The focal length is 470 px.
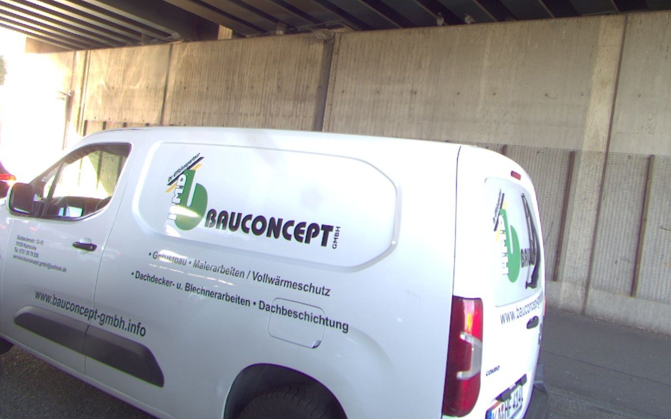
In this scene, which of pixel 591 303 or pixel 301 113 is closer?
pixel 591 303

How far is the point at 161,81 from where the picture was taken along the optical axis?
13131mm

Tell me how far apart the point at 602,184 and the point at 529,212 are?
5.46 meters

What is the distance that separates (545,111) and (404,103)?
2570 millimetres

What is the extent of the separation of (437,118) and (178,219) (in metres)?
6.67

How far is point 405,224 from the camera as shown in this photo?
6.18 feet

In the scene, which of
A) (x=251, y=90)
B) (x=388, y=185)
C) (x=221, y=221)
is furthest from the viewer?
(x=251, y=90)

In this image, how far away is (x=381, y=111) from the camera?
29.9 ft

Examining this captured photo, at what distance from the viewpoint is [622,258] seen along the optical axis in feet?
21.8

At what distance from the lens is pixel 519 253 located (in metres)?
2.10

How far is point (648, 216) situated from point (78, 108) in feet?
52.3

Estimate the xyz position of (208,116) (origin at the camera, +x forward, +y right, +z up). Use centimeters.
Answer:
(1200, -318, 226)

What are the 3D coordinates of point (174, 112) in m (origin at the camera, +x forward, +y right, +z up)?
(12.78, -4.29, 2.50)

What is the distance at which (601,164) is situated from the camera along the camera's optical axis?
6.90 meters

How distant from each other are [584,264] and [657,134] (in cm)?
210

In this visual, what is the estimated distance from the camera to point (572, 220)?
7.01 m

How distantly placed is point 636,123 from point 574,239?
189 centimetres

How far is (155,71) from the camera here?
43.6 feet

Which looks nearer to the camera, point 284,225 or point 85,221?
point 284,225

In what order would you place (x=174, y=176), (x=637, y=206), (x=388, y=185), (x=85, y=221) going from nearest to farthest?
1. (x=388, y=185)
2. (x=174, y=176)
3. (x=85, y=221)
4. (x=637, y=206)

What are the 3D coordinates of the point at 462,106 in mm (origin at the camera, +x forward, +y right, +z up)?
(8181, 2265, 1762)

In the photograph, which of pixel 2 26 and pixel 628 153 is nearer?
pixel 628 153

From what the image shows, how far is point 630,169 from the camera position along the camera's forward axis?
261 inches
